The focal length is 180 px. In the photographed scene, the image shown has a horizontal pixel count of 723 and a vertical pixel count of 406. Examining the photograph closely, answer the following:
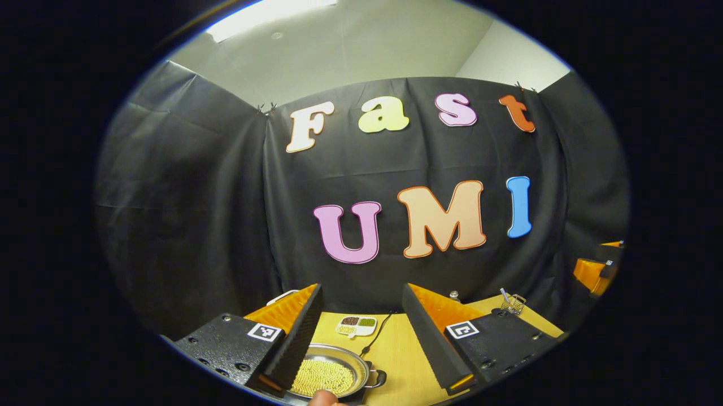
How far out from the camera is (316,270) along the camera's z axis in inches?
31.96

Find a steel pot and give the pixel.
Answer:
(325, 375)

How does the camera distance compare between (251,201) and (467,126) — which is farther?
(251,201)

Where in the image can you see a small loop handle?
(379,379)

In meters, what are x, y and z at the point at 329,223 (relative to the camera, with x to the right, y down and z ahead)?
(-0.147, 0.087, 0.801)

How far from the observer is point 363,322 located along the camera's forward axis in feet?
1.986

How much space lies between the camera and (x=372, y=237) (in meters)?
0.747

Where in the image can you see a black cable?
(375, 338)

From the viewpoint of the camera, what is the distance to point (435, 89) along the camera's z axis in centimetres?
69.5

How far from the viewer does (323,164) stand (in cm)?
82.4

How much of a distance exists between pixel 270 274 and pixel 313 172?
0.643 metres

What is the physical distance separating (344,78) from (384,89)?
29.2cm

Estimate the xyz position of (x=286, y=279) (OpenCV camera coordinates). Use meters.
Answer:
(-0.402, 0.447, 0.829)

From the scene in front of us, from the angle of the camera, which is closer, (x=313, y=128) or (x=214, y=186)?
(x=214, y=186)

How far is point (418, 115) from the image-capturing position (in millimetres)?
711

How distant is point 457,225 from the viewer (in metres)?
0.669

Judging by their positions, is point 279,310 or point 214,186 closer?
point 279,310

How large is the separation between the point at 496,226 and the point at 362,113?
0.868 meters

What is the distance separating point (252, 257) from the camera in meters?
0.707

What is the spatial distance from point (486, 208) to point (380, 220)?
0.466m
